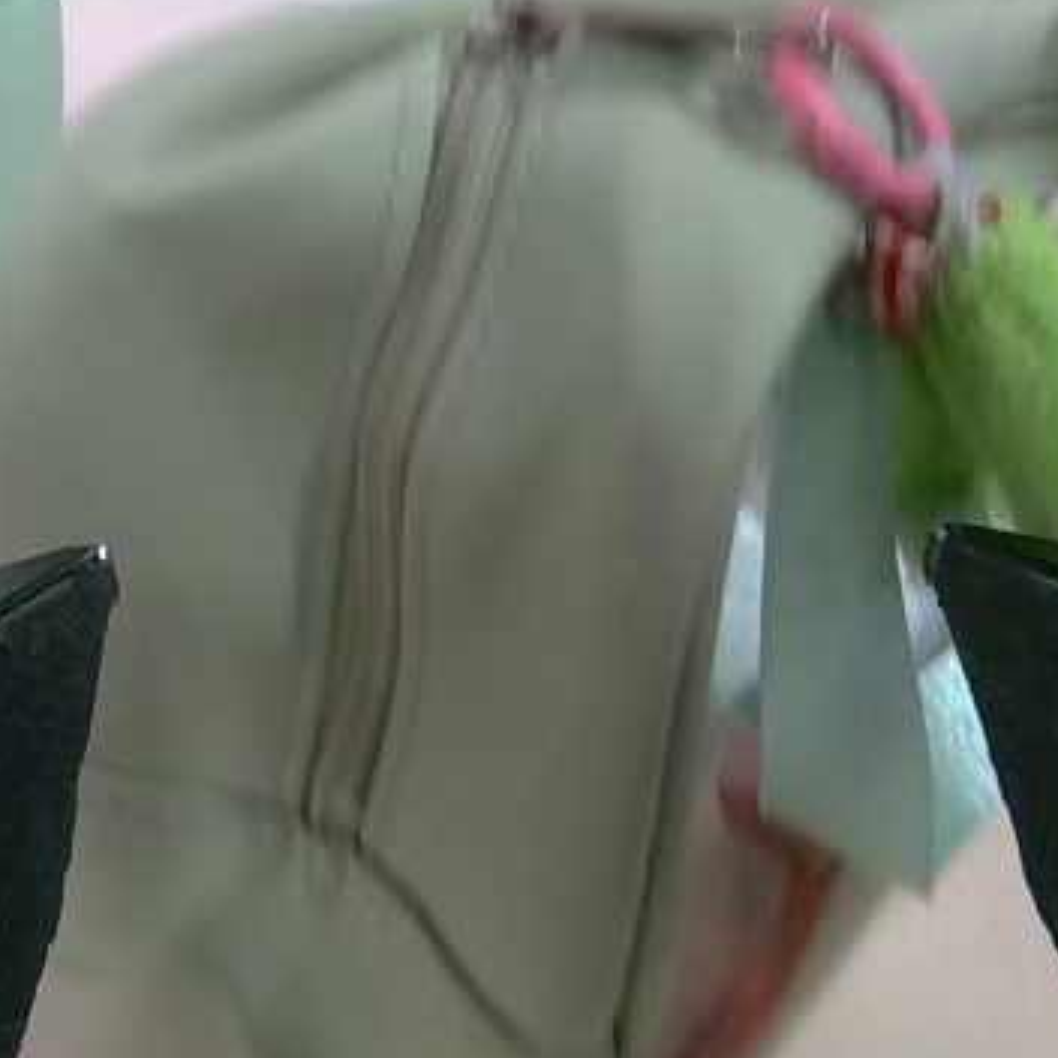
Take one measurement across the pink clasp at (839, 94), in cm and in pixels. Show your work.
True span ≈ 2.2 cm
Endpoints: (774, 35), (939, 184)
Span in pixels = √((939 - 774)² + (184 - 35)²) = 222 px
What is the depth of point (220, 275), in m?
0.12
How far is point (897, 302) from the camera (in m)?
0.10
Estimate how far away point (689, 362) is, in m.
0.10
